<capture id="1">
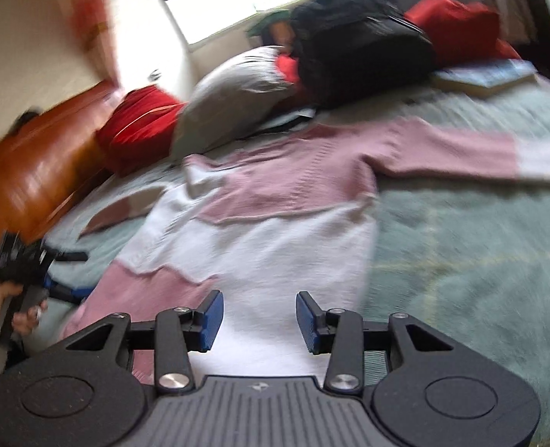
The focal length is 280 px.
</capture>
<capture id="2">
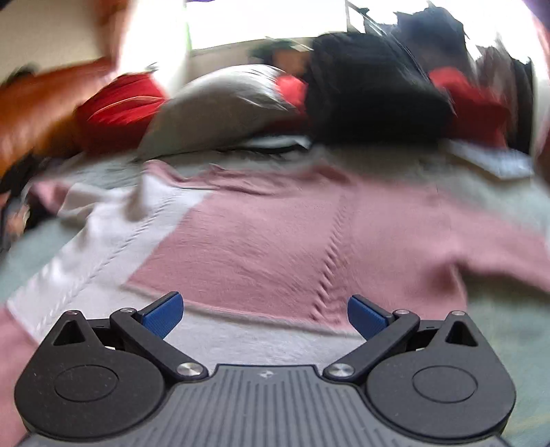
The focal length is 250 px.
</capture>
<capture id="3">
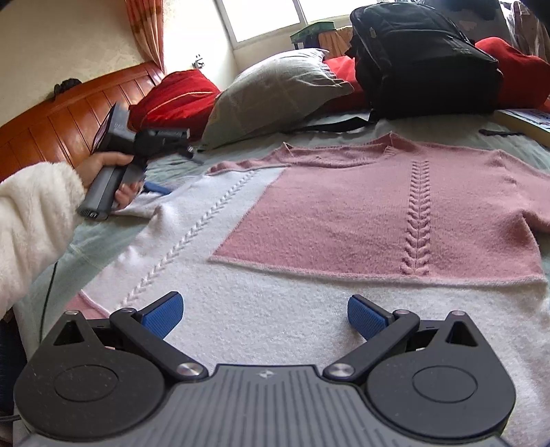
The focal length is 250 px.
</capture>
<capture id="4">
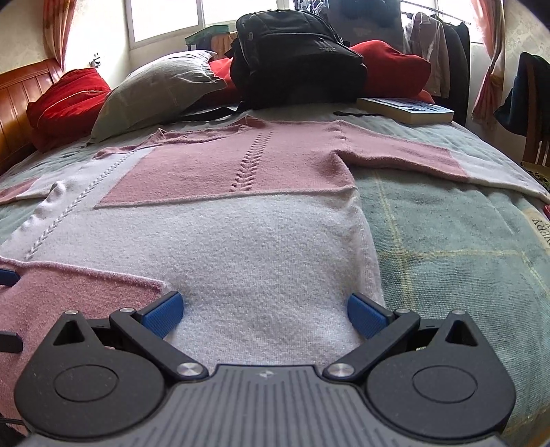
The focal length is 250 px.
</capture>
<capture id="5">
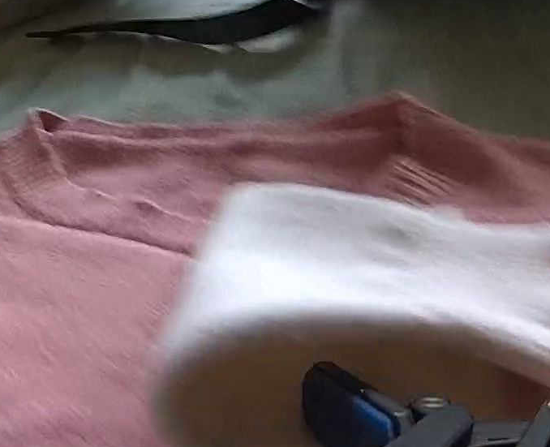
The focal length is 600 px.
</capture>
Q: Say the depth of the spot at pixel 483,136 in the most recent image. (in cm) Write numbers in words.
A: twenty-four centimetres
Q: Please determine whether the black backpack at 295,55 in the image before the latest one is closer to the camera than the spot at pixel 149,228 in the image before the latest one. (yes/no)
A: no
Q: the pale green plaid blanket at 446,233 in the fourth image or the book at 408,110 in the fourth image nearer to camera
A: the pale green plaid blanket
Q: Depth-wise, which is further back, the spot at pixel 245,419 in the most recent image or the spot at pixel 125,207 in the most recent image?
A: the spot at pixel 125,207 in the most recent image
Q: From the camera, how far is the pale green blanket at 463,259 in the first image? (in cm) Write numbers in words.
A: nineteen centimetres
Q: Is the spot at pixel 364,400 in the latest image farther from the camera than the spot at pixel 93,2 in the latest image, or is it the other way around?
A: the spot at pixel 93,2 in the latest image
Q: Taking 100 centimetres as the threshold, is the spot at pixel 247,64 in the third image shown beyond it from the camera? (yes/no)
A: yes
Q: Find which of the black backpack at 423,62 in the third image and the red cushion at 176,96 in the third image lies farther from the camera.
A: the red cushion
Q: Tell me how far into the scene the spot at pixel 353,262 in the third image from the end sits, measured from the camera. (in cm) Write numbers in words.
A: eighteen centimetres
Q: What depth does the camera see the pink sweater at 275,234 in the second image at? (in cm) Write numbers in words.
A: twenty-four centimetres
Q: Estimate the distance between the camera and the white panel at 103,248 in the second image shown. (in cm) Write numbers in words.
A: twenty-six centimetres
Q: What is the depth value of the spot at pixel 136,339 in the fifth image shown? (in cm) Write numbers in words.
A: nineteen centimetres
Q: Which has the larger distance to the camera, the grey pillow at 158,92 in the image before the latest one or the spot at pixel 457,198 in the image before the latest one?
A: the grey pillow at 158,92 in the image before the latest one
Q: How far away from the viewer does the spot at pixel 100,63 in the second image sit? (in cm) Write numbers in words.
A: one hundred ten centimetres
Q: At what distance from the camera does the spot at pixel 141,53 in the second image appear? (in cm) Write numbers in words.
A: one hundred forty-eight centimetres
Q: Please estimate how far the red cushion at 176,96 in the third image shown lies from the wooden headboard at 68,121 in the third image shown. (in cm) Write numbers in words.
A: fifty-nine centimetres
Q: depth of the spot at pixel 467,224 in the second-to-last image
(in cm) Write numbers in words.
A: nineteen centimetres
